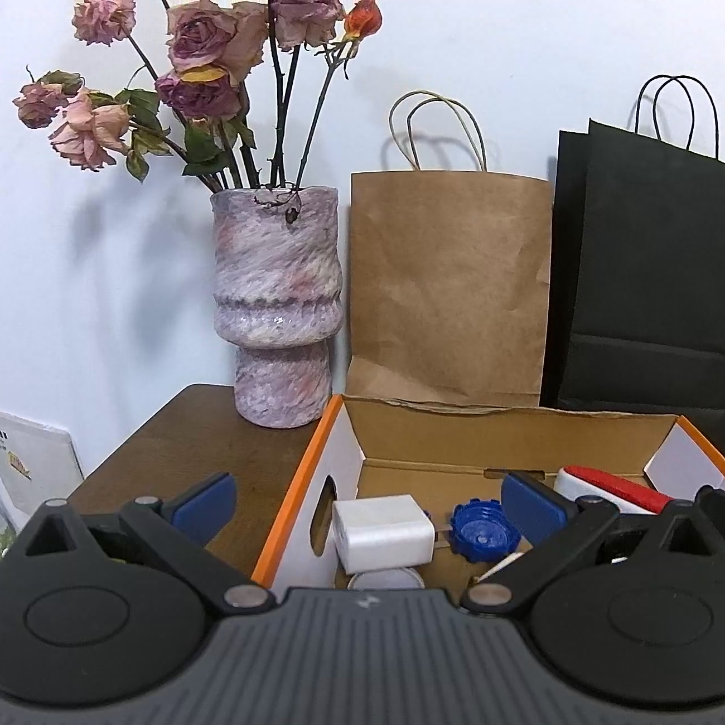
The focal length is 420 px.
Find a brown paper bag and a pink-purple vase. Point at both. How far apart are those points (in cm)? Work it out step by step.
Brown paper bag: at (448, 250), depth ~ 38.0 cm
Pink-purple vase: at (277, 285), depth ~ 34.9 cm
Gap in the image plane ~ 16.0 cm
Depth gap = 38.0 - 34.9 = 3.1 cm
Straight-line distance = sqrt(gap in the image plane**2 + depth gap**2) = sqrt(16.0**2 + 3.1**2) = 16.3 cm
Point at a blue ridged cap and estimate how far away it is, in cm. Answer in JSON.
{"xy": [482, 535], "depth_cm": 26.0}
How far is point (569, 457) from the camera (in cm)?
34.2
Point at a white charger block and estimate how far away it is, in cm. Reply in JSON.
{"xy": [386, 532], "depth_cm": 22.0}
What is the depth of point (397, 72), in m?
0.366
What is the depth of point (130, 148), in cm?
27.5
